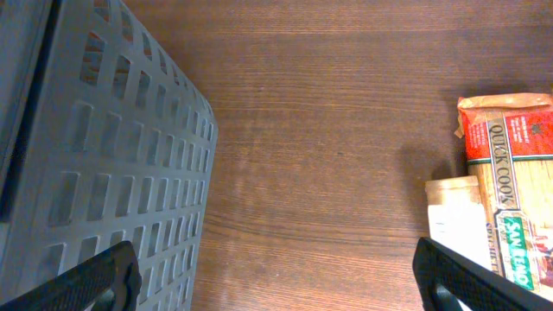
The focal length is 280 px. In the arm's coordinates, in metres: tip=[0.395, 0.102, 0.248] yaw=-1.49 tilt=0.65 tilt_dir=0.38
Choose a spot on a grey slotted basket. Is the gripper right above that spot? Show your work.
Grey slotted basket: pixel (114, 173)
Going straight down, the gripper lands at: (321, 216)
Gap right in the image ~ -0.115 m
Gap up in the image ~ 0.034 m
Image right, in the arm's axes = (cos(yaw), sin(yaw)) = (cos(-1.49), sin(-1.49)) = (0.081, -0.997)
Image up, in the arm's axes = (-sin(yaw), cos(yaw)) = (0.997, 0.081)
Move = gap right * image right + gap up * image up = -0.115 * (0.081, -0.997) + 0.034 * (0.997, 0.081) = (0.025, 0.117) m
Target = tip + move = (0.395, 0.102) + (0.025, 0.117) = (0.420, 0.219) m
Distance to move = sqrt(0.025**2 + 0.117**2) = 0.120 m
Lined up (within 0.02 m)? 0.120 >= 0.02, so no
